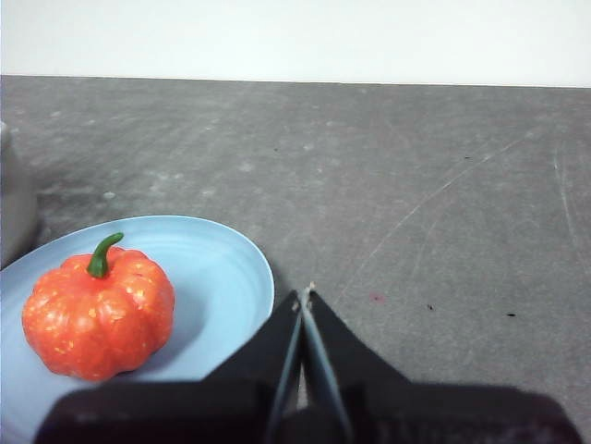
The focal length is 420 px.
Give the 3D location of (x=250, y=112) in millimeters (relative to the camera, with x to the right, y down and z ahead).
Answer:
(-78, -162, 625)

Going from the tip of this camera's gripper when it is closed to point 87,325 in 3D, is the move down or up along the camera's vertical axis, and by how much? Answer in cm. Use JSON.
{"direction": "down", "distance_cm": 2.8}

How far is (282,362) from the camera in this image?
0.280 feet

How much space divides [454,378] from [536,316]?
0.081 m

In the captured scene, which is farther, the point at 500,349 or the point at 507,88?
the point at 507,88

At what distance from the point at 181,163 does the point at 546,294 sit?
1.274 ft

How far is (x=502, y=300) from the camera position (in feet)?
0.959

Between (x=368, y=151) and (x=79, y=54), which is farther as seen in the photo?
(x=79, y=54)

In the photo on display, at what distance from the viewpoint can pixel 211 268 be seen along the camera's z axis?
0.324 meters

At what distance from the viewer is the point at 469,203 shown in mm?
395

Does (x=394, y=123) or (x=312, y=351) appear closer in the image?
(x=312, y=351)

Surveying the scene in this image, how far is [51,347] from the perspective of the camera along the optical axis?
0.715 ft

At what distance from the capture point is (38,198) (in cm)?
42.8

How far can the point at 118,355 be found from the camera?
0.226 m

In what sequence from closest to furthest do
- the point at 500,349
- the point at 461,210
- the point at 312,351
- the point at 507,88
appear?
the point at 312,351
the point at 500,349
the point at 461,210
the point at 507,88

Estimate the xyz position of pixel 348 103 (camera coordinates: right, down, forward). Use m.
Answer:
(0.071, -0.183, 0.648)

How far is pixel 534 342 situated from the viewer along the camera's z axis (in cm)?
26.2

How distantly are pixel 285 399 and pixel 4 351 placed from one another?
0.256m

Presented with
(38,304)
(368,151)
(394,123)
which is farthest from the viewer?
(394,123)

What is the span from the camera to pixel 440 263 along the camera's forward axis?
32.7 cm

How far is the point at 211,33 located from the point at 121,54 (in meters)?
0.186

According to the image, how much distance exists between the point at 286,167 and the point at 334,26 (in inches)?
13.66

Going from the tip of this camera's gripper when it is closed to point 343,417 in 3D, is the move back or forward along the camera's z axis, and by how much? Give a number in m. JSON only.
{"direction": "back", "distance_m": 0.061}

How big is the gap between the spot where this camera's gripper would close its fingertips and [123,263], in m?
0.158

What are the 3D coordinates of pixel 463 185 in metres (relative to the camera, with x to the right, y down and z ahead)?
(0.163, -0.036, 0.424)

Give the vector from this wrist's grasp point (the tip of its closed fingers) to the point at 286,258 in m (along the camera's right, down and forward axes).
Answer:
(-0.013, 0.005, 0.206)

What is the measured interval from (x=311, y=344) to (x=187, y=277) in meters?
0.236
